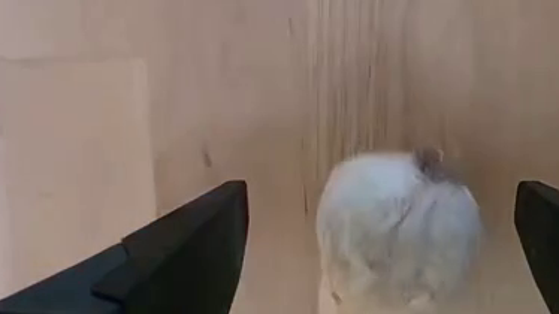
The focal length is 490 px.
Which has the larger distance to the camera, pixel (60,118) or pixel (335,222)?
Pixel (60,118)

Which has the larger distance to the camera, pixel (351,24) or pixel (111,211)?
Pixel (111,211)

distance from pixel (59,3) to pixel (111,211)?
6.1 cm

What's the z-distance of pixel (59,3) from the camera?
14.4 cm

